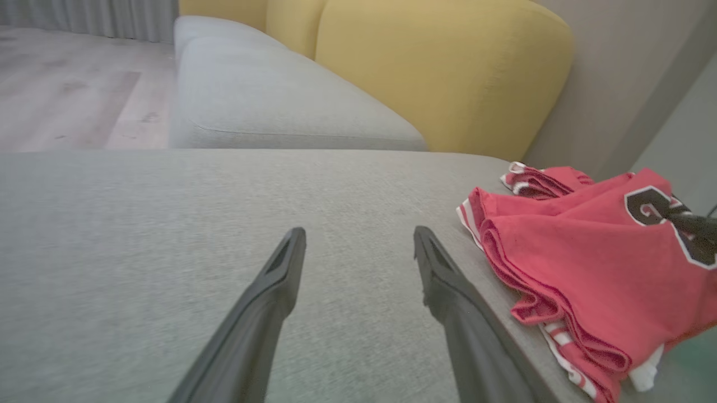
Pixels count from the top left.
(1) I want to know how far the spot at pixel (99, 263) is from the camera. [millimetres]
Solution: 149 mm
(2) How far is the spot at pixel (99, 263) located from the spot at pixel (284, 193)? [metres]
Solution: 0.135 m
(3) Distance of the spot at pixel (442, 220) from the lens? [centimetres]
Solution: 26.7 cm
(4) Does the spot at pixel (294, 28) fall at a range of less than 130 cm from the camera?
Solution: No
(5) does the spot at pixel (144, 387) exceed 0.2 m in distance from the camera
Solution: No
